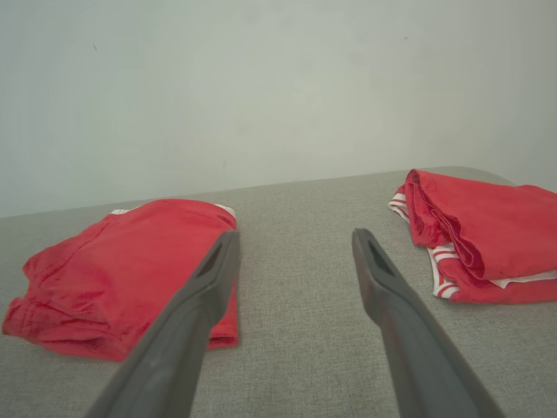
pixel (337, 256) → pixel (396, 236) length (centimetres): 7.2
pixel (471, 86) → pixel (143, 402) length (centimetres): 70.8
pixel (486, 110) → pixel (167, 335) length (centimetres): 72.2
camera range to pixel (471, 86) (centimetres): 55.0
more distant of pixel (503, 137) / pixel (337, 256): pixel (503, 137)
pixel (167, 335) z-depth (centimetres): 6.8
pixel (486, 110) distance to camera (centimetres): 56.6
